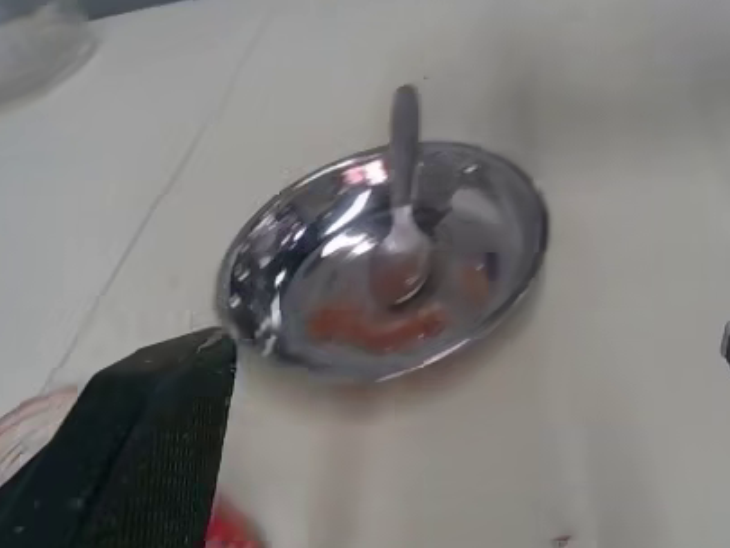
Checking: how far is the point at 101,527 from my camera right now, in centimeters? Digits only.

6.3

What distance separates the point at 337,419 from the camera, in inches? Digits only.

10.3

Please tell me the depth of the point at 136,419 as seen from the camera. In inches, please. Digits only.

2.8

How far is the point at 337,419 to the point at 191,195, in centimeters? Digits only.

20.2

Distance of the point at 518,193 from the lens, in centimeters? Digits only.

29.6

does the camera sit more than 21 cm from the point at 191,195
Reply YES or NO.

YES

